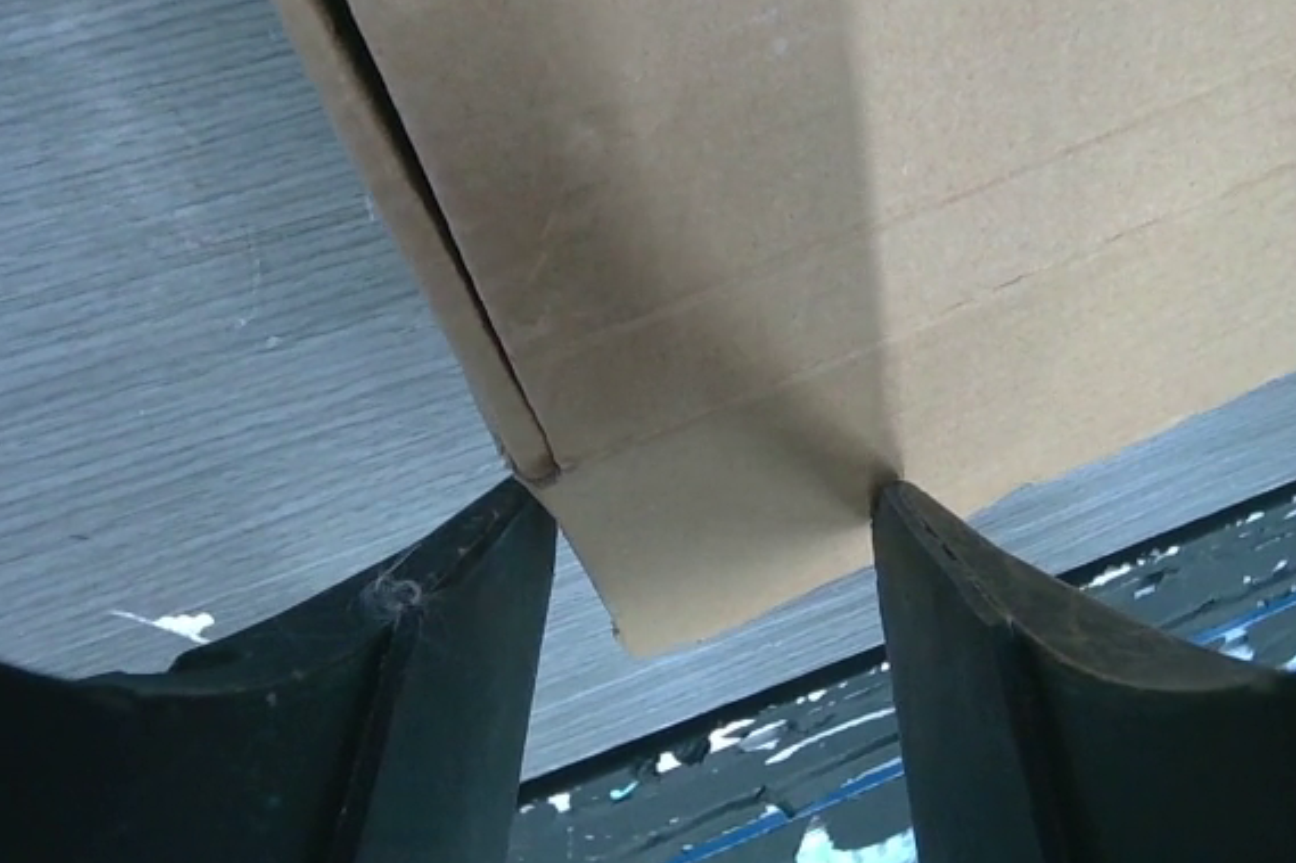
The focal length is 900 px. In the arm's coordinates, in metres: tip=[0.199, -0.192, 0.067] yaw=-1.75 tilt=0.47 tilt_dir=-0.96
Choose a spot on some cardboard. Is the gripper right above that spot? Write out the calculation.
Cardboard: pixel (814, 162)
Going straight down, the gripper lands at: (707, 479)
Error right in the image ~ 0.011 m
Error up in the image ~ 0.057 m
Image right, in the arm's axes = (cos(yaw), sin(yaw)) = (cos(-1.75), sin(-1.75)) = (-0.178, -0.984)
Image up, in the arm's axes = (-sin(yaw), cos(yaw)) = (0.984, -0.178)
Move = error right * image right + error up * image up = 0.011 * (-0.178, -0.984) + 0.057 * (0.984, -0.178) = (0.054, -0.021) m
New position = tip + move = (0.199, -0.192) + (0.054, -0.021) = (0.253, -0.213) m
Distance to move = sqrt(0.054**2 + (-0.021)**2) = 0.058 m
Lined up (within 0.02 m)? 0.058 >= 0.02, so no
